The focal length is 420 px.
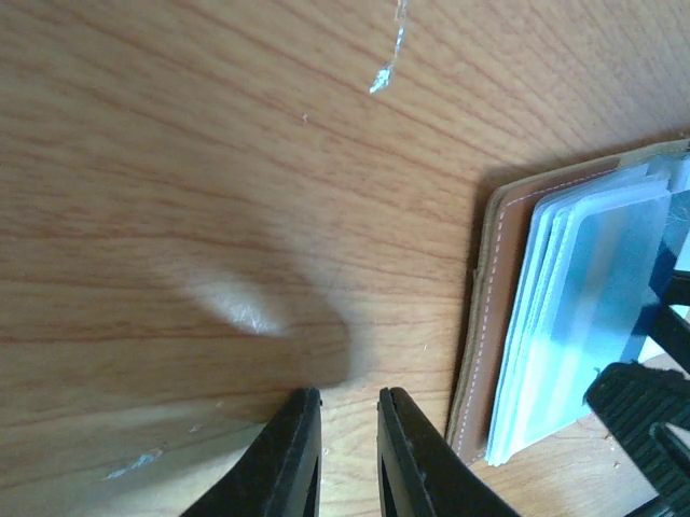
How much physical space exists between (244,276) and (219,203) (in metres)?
0.01

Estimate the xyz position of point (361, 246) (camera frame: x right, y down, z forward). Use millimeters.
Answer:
(4, -3, 88)

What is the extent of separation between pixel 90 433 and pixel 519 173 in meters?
0.11

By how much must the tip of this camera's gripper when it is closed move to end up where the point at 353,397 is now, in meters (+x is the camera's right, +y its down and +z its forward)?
(0.002, 0.000, 0.010)

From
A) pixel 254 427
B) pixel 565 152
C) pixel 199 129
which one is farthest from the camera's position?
pixel 565 152

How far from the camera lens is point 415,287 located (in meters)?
0.10

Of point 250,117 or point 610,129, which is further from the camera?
point 610,129

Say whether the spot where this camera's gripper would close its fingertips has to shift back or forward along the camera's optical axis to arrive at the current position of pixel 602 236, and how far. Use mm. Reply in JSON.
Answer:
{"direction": "forward", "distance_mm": 17}

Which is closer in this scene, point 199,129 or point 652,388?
point 199,129

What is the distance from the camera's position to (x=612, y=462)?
283 mm

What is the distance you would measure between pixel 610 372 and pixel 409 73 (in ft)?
0.29

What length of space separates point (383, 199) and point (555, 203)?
4.8 cm

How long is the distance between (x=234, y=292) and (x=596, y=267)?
0.328ft

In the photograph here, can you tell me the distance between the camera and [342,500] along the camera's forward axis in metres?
0.12

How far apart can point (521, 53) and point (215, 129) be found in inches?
2.78

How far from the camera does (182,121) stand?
0.198ft

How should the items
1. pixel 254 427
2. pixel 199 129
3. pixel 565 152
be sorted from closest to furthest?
pixel 199 129 < pixel 254 427 < pixel 565 152

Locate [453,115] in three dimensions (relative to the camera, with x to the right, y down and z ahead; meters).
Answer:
(0.023, -0.030, 0.088)

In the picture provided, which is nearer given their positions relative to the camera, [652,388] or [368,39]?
[368,39]

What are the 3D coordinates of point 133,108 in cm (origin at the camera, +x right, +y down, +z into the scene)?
(-2.8, -2.0, 5.6)

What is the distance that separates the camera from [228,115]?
2.50 inches

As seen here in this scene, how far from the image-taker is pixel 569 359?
13.2 cm

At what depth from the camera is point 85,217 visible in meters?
0.06

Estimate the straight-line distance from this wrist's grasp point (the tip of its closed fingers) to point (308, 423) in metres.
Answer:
0.02

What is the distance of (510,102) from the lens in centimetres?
9.6

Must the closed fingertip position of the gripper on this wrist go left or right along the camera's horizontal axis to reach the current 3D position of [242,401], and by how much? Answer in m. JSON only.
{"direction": "left", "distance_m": 0.022}

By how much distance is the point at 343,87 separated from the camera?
0.237 feet
